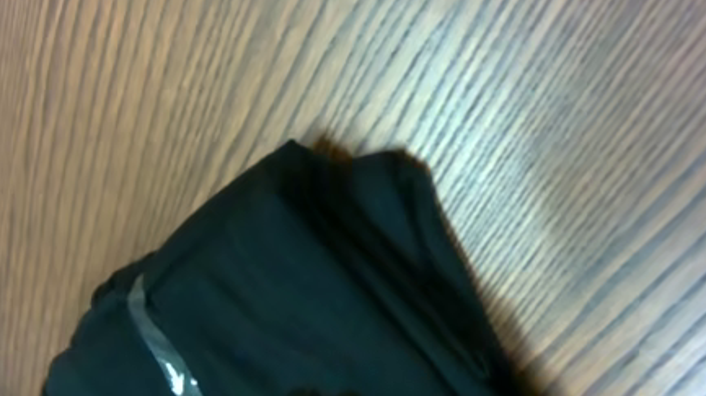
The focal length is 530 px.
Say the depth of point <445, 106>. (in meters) 0.205 metres
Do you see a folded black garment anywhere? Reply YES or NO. YES
